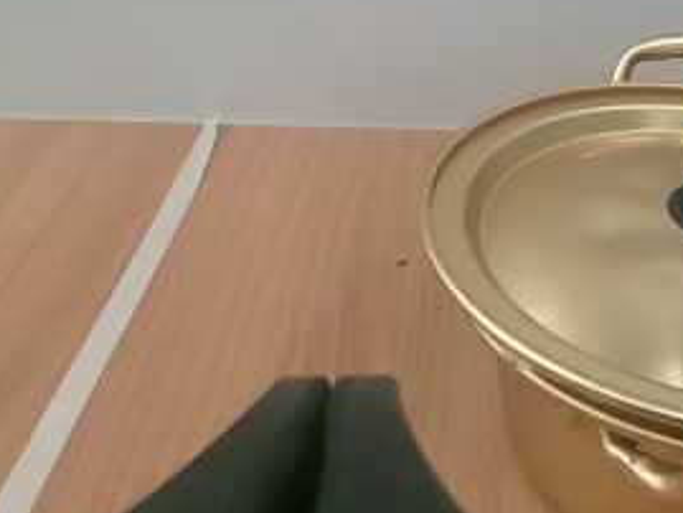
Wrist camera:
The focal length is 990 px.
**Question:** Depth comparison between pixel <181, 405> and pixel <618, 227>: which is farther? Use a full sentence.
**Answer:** Between pixel <618, 227> and pixel <181, 405>, the one that lies farther from the camera is pixel <181, 405>.

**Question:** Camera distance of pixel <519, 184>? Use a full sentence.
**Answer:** The camera is separated from pixel <519, 184> by 300 mm.

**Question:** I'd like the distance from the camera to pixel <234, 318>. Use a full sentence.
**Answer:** From the viewpoint of this photo, pixel <234, 318> is 376 mm away.

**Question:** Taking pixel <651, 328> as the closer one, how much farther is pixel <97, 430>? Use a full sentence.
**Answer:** The camera's distance to pixel <97, 430> is greater than its distance to pixel <651, 328> by 91 mm.

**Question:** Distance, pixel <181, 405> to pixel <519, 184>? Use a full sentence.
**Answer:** Between pixel <181, 405> and pixel <519, 184>, the distance is 134 mm.

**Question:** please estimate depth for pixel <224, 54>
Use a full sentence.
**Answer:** The range from the camera to pixel <224, 54> is 487 mm.

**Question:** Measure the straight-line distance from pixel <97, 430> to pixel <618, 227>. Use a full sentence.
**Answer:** The distance from pixel <97, 430> to pixel <618, 227> is 178 mm.

